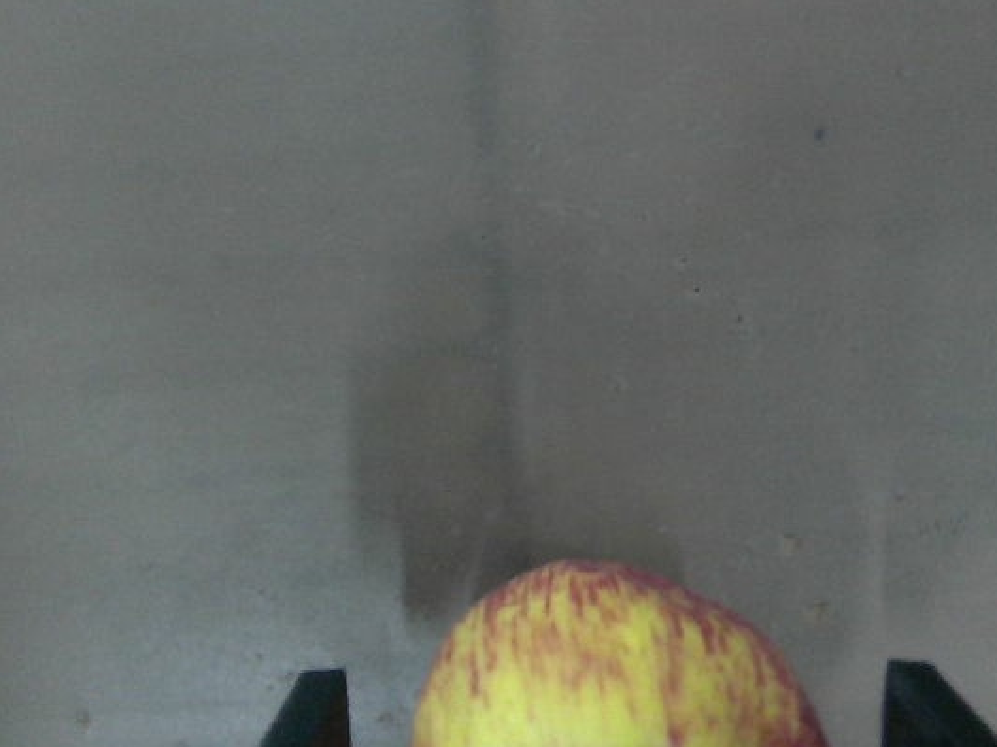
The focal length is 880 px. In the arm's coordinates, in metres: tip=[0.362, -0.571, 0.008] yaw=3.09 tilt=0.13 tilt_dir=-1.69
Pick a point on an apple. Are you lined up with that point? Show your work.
Apple: pixel (593, 693)
Going straight down, the gripper lands at: (608, 678)
Error right in the picture ≈ -0.006 m
Error up in the picture ≈ 0.016 m
Picture right, in the arm's axes = (cos(yaw), sin(yaw)) = (cos(3.09), sin(3.09)) = (-0.999, 0.052)
Picture up, in the arm's axes = (-sin(yaw), cos(yaw)) = (-0.052, -0.999)
Move = error right · picture right + error up · picture up = -0.006 · (-0.999, 0.052) + 0.016 · (-0.052, -0.999) = (0.005, -0.016) m
New position = tip + move = (0.362, -0.571) + (0.005, -0.016) = (0.367, -0.587) m
Distance to move = √(0.005² + (-0.016)²) = 0.017 m
Lined up (within 0.02 m)? 0.017 < 0.02, so yes
